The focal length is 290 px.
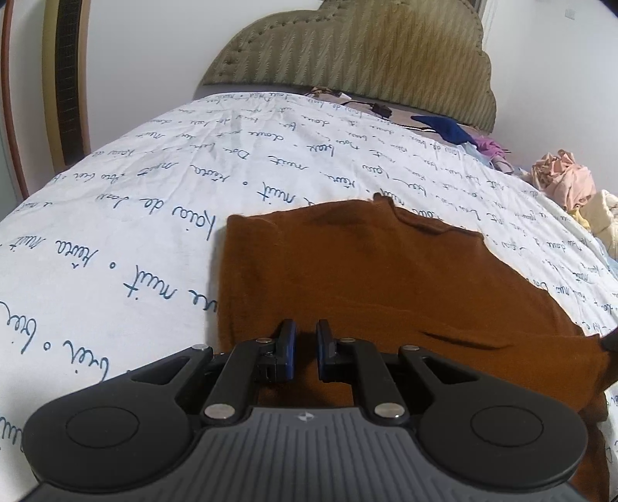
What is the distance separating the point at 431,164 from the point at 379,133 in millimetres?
113

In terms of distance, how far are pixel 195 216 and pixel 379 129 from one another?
0.432 m

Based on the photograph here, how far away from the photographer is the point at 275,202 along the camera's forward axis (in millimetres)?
261

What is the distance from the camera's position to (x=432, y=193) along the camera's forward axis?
0.388m

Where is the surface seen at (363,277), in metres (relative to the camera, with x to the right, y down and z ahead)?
(0.044, 0.014, 0.221)

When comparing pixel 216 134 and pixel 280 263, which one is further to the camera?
pixel 216 134

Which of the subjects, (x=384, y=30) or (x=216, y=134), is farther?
(x=384, y=30)

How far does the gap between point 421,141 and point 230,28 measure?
0.763m

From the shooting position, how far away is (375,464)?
4.3cm

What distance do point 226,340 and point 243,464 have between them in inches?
4.57

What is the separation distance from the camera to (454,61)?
118.1 cm

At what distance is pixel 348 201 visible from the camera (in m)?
0.270

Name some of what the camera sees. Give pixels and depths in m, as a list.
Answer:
- brown knit garment (386, 286): 0.220 m
- padded olive headboard (348, 50): 0.938 m

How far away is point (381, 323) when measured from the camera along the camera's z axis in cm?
18.7

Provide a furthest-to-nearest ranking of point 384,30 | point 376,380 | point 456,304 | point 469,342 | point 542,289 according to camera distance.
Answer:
point 384,30 > point 542,289 > point 456,304 > point 469,342 > point 376,380

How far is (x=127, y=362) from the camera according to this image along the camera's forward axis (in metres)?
0.130

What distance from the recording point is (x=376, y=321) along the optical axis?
0.187 metres

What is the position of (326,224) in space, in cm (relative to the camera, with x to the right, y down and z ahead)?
(1.7, -3.0, 25.2)
